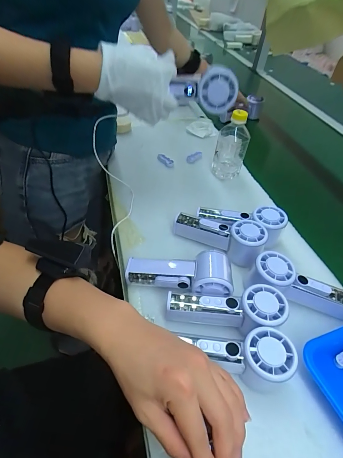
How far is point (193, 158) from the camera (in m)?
0.674
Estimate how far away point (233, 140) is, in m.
0.573
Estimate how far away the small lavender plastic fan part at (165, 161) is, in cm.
66.0
